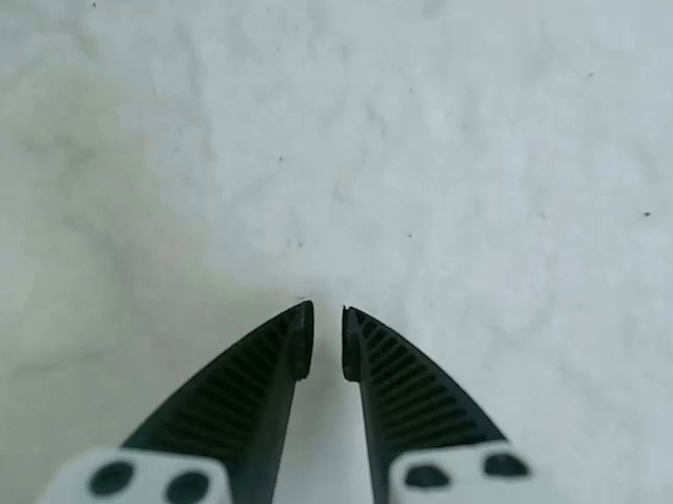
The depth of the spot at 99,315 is 17.3 centimetres.
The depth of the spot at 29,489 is 16.5 centimetres.
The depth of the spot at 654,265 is 18.7 centimetres.
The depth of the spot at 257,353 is 11.4 centimetres.
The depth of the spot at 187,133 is 17.8 centimetres.
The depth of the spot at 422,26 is 18.6 centimetres.
